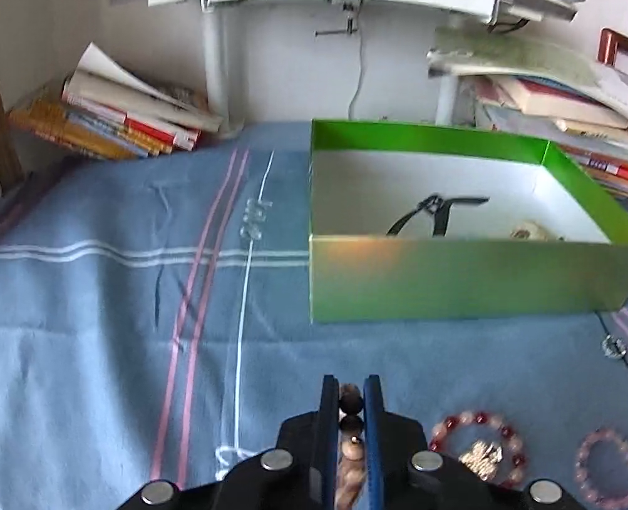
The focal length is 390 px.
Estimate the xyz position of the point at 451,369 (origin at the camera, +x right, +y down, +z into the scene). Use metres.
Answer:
(0.088, 0.073, 0.229)

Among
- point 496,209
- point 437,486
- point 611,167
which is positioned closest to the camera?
point 437,486

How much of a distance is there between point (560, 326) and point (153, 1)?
454 mm

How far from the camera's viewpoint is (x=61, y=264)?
12.52 inches

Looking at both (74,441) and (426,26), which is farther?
(426,26)

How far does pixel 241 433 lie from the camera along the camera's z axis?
198mm

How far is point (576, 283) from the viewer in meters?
0.238

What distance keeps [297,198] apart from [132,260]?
0.173 metres

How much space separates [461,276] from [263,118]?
0.491 m

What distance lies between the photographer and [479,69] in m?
0.331

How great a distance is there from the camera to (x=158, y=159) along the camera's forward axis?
0.465 meters

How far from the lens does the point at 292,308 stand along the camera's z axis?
0.900 feet

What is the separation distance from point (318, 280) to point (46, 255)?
298 millimetres

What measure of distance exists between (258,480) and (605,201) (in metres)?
0.368

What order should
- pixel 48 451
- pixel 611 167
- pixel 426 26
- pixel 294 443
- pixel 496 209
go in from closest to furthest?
pixel 294 443, pixel 48 451, pixel 496 209, pixel 611 167, pixel 426 26

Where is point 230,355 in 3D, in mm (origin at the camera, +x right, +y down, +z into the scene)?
(-55, 64, 242)

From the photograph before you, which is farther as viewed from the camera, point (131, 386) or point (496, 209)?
point (496, 209)

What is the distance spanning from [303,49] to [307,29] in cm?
3.5

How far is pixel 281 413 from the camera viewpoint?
0.685 ft

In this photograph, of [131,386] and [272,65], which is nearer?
[131,386]

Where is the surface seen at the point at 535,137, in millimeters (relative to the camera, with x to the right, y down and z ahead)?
(246, -140, 372)

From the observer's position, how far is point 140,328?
25.9 cm

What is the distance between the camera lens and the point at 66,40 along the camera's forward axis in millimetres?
484
